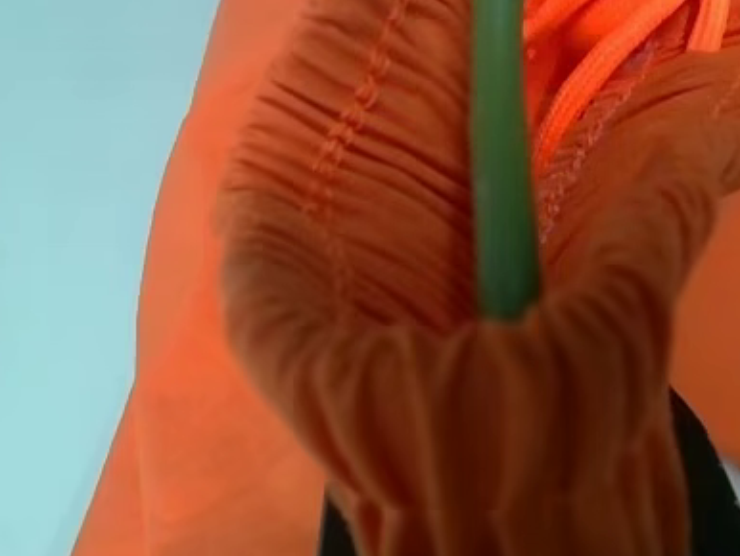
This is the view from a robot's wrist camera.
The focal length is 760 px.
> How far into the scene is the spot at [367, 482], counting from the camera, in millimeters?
69 mm.
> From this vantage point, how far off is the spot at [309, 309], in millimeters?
77 mm.
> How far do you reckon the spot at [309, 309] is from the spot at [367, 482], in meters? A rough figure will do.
0.02 m.
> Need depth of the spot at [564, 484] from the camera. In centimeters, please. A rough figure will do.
7 cm.
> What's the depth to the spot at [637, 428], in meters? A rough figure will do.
0.07 m.
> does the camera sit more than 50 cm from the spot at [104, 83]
No.
